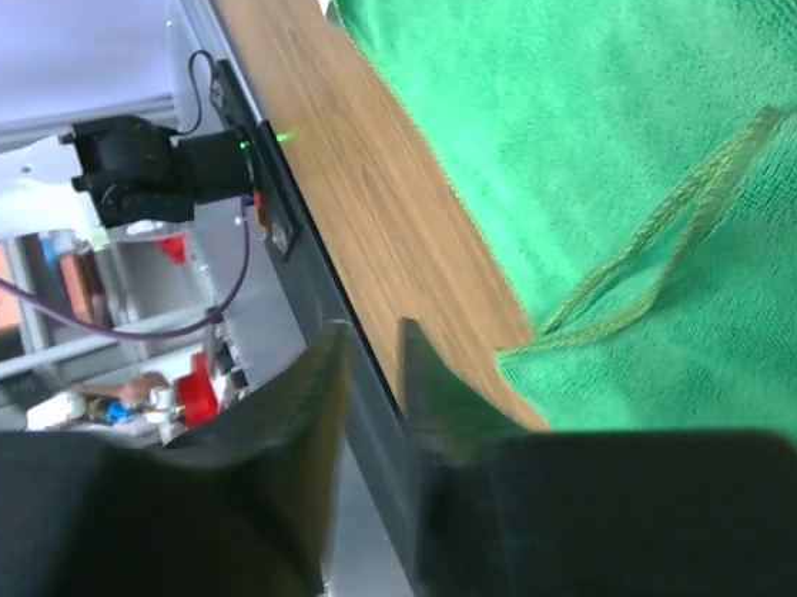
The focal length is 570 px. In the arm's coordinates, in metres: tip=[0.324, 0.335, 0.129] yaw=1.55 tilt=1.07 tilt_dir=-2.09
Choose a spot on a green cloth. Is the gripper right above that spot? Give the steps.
Green cloth: at (572, 56)
Where the gripper would land: (605, 253)
Gap right in the picture: about -0.022 m
Gap up in the picture: about 0.063 m
Picture right, in the arm's axes = (cos(yaw), sin(yaw)) = (cos(1.55), sin(1.55)) = (0.021, 1.000)
Picture up, in the arm's axes = (-sin(yaw), cos(yaw)) = (-1.000, 0.021)
Move = gap right * picture right + gap up * picture up = -0.022 * (0.021, 1.000) + 0.063 * (-1.000, 0.021) = (-0.063, -0.021) m
Goal = tip + move = (0.324, 0.335) + (-0.063, -0.021) = (0.261, 0.314) m
Distance to move = sqrt((-0.063)^2 + (-0.021)^2) = 0.066 m
Lined up (within 0.02 m)? 0.066 >= 0.02, so no
